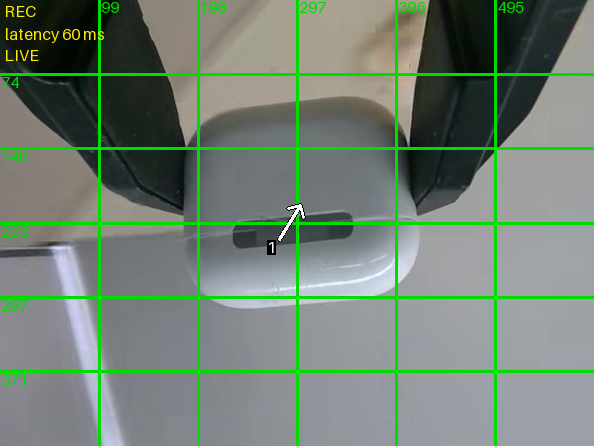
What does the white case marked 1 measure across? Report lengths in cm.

4.7 cm

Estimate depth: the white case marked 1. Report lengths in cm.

8.6 cm

